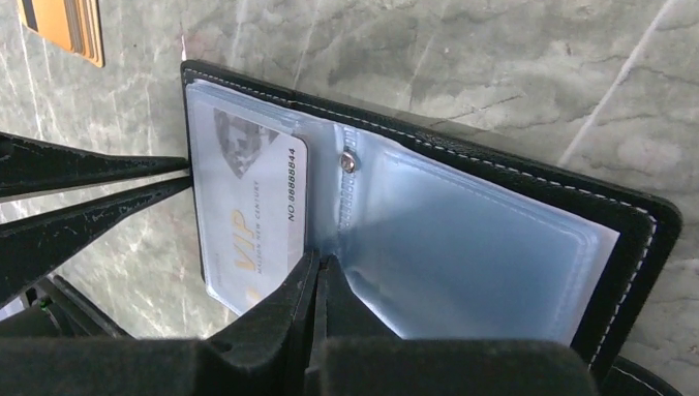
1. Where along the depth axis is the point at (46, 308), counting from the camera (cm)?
39.1 centimetres
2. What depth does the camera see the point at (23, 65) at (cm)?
27.8 centimetres
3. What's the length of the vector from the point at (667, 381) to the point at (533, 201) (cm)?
5.1 centimetres
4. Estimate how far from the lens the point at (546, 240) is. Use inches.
4.0 inches
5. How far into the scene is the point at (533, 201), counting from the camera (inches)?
3.9 inches
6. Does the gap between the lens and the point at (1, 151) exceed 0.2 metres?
No
